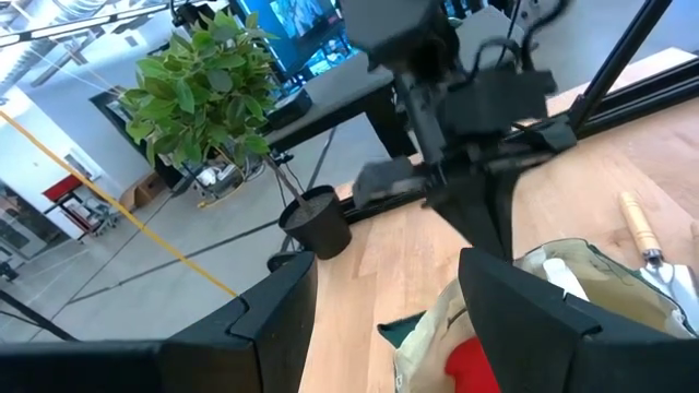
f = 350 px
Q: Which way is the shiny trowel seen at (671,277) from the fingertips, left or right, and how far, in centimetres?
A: Right by 29.1 centimetres.
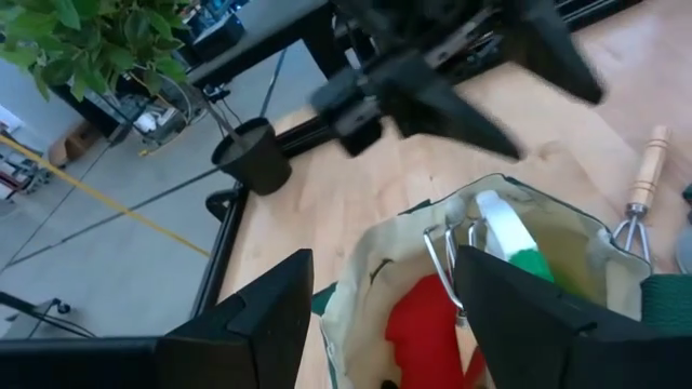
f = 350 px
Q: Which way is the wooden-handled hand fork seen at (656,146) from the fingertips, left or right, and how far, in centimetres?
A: Right by 27.4 centimetres.
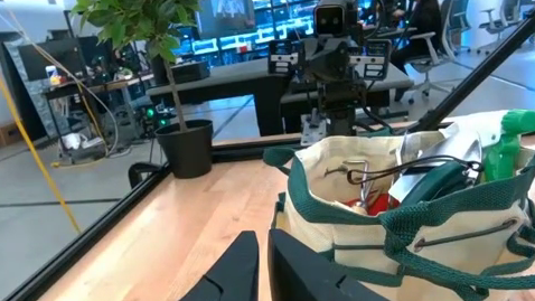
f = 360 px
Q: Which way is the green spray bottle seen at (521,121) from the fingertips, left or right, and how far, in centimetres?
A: Right by 16.8 centimetres.
